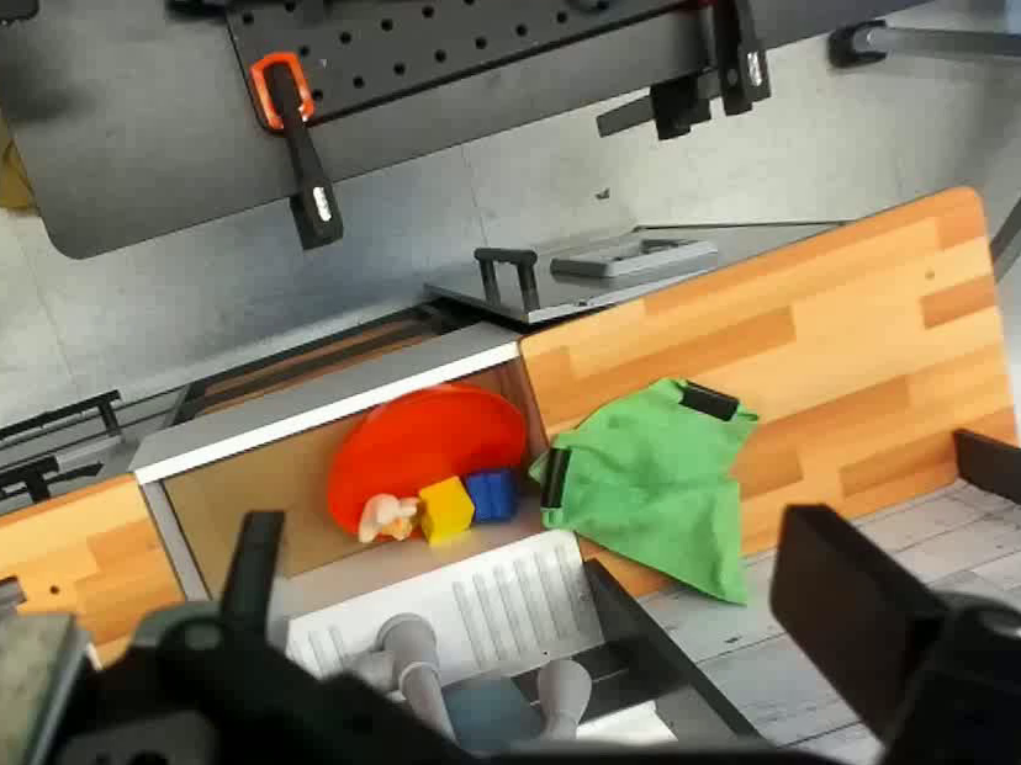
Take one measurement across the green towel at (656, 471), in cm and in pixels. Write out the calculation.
Actual size ≈ 15.9 cm
Edge pixels: (564, 433), (739, 506)
Apparent size = sqrt((739 - 564)^2 + (506 - 433)^2) = 190 px
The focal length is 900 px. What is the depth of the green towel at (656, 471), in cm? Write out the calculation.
Depth = focal length * actual size / apparent size = 900 * 15.9 / 190 = 75.3 cm
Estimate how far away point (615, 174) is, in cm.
134.0
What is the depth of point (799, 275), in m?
0.77
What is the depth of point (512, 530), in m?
0.80
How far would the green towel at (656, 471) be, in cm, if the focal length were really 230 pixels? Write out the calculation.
Depth = focal length * actual size / apparent size = 230 * 15.9 / 190 = 19.2 cm
